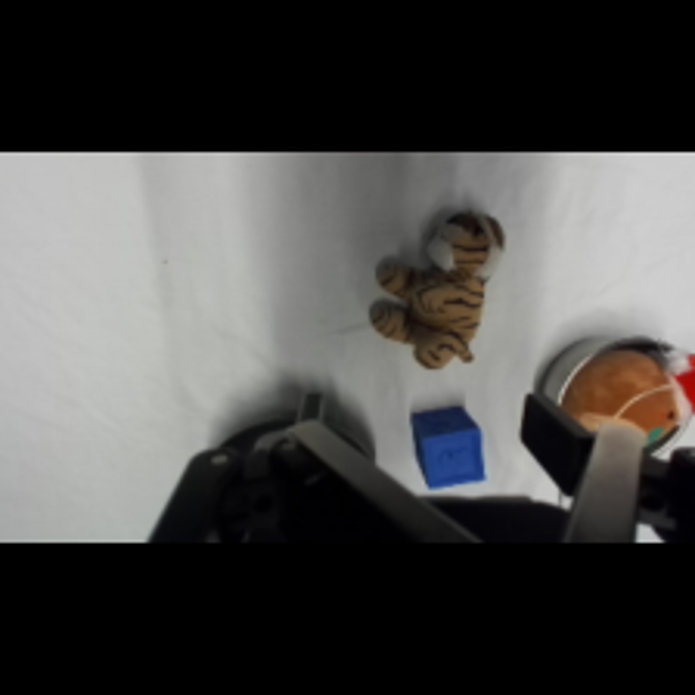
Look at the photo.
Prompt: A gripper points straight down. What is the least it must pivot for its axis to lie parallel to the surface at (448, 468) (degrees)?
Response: 88

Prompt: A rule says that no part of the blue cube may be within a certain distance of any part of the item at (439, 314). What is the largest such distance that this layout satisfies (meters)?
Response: 0.050

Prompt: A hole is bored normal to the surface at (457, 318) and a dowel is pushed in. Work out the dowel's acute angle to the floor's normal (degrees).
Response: 12

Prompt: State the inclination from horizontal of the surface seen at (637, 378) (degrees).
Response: 37

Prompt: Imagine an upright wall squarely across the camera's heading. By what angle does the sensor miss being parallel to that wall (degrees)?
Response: 75

